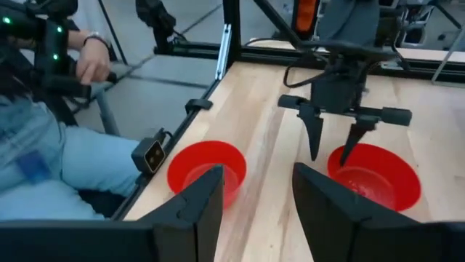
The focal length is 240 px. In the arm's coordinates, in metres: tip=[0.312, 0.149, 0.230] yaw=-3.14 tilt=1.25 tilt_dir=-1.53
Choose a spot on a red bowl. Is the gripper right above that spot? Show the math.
Red bowl: pixel (378, 175)
Going straight down, the gripper lands: below the picture
Error right in the picture ≈ 0.195 m
Error up in the picture ≈ 0.168 m
Picture right, in the arm's axes = (cos(yaw), sin(yaw)) = (cos(-3.14), sin(-3.14)) = (-1.000, -0.002)
Picture up, in the arm's axes = (-sin(yaw), cos(yaw)) = (0.002, -1.000)
Move = error right × picture right + error up × picture up = 0.195 × (-1.000, -0.002) + 0.168 × (0.002, -1.000) = (-0.195, -0.168) m
Goal = tip + move = (0.312, 0.149) + (-0.195, -0.168) = (0.117, -0.019) m
Length of the move = √((-0.195)² + (-0.168)²) = 0.257 m
Lined up (within 0.02 m)? 0.257 ≥ 0.02, so no
